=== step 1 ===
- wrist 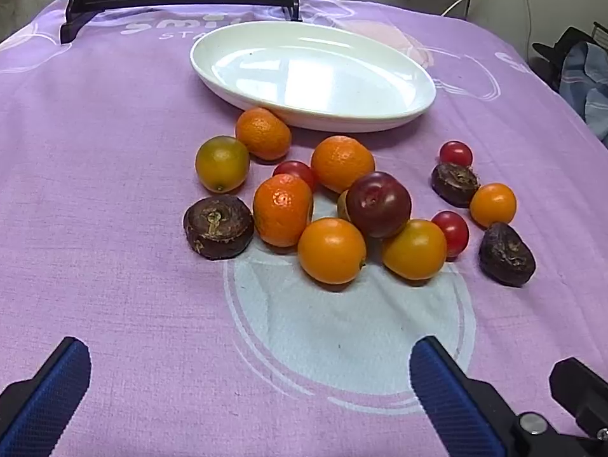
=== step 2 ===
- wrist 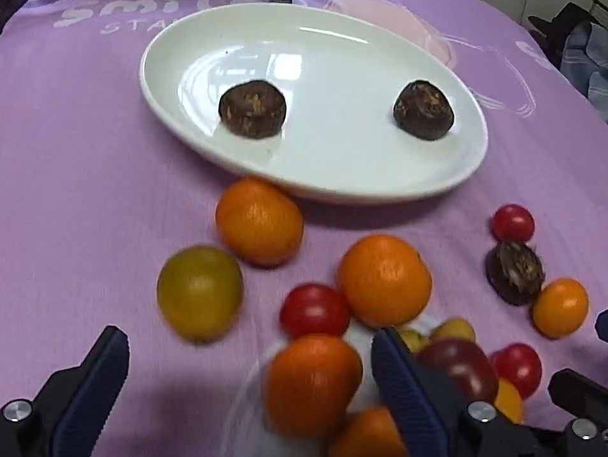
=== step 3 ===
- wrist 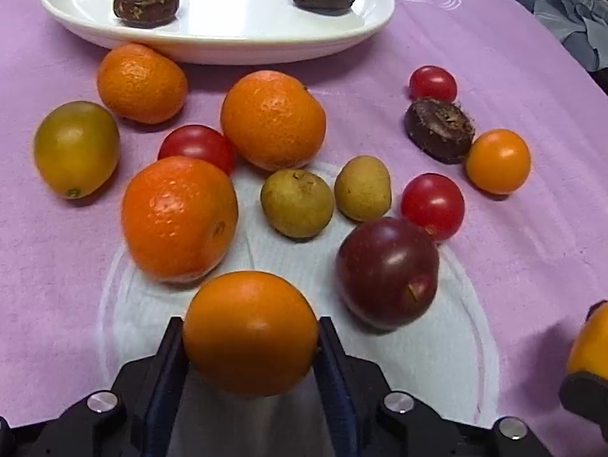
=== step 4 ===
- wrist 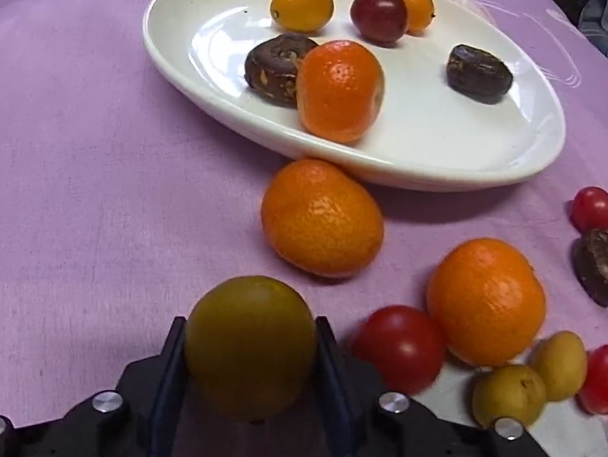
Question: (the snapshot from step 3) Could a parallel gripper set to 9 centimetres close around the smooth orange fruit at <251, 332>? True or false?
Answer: True

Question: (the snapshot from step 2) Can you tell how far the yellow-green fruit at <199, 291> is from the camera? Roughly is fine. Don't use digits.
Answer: Fifteen centimetres

